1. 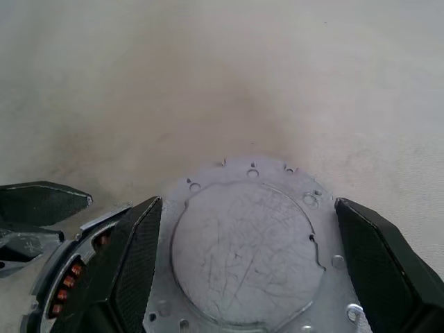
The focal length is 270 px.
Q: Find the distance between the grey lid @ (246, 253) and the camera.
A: Depth: 90mm.
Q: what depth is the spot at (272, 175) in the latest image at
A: 107mm from the camera.
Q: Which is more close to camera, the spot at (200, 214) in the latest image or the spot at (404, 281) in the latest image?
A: The spot at (404, 281) in the latest image is the nearer one.
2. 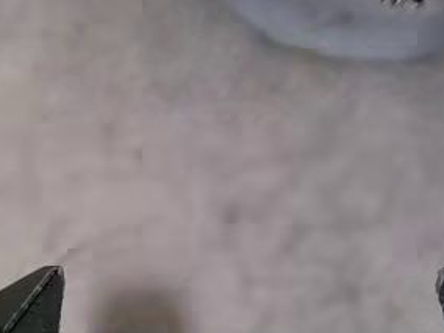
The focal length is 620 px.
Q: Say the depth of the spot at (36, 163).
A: That's 157mm.
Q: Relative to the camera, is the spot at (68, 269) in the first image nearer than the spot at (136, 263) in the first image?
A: no
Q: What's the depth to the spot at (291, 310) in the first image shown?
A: It's 79mm away.
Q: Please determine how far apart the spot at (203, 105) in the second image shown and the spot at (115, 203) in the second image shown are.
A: Somewhere around 35mm.
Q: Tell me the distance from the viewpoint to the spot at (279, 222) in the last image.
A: Looks like 158mm.
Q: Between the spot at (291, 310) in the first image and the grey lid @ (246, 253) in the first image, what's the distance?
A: Just about 21mm.
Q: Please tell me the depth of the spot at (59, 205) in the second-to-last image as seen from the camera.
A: I'd estimate 155mm.
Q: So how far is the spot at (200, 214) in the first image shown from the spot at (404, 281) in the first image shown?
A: About 63mm.
